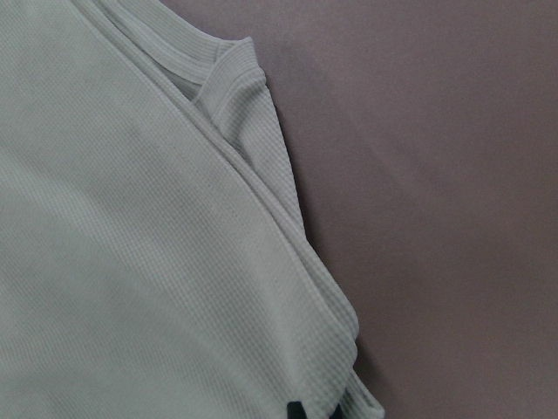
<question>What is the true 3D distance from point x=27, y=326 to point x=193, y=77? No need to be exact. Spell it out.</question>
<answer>Seventeen centimetres</answer>
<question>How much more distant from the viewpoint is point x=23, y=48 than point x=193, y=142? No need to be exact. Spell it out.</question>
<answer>Four centimetres</answer>
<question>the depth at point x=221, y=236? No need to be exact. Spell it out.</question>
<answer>Nineteen centimetres</answer>
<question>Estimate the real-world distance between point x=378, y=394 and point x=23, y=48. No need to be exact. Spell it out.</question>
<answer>Twenty-eight centimetres</answer>
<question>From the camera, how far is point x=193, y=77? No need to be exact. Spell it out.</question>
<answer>Twenty-two centimetres</answer>
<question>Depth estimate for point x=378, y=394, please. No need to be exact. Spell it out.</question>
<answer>Nineteen centimetres</answer>
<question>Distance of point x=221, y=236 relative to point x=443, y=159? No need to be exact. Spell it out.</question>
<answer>Eleven centimetres</answer>
